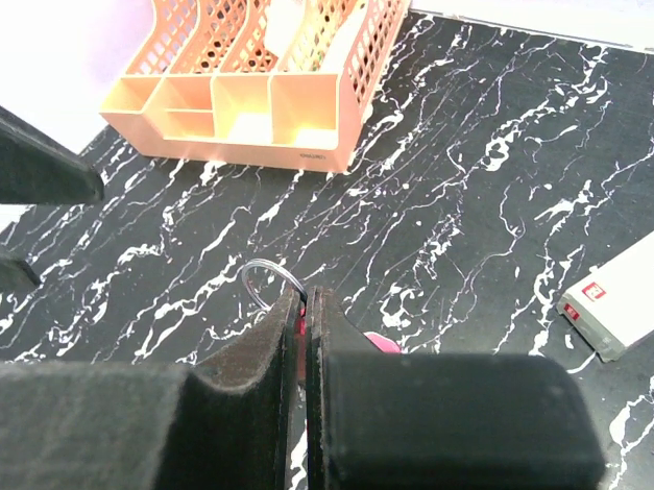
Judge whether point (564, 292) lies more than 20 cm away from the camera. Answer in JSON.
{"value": true}

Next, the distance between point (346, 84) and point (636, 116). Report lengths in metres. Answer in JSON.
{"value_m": 0.287}

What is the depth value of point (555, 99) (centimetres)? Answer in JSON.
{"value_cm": 43.2}

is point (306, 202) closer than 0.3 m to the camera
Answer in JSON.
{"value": false}

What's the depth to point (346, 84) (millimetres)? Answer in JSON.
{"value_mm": 435}

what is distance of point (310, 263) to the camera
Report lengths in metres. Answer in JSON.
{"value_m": 0.425}

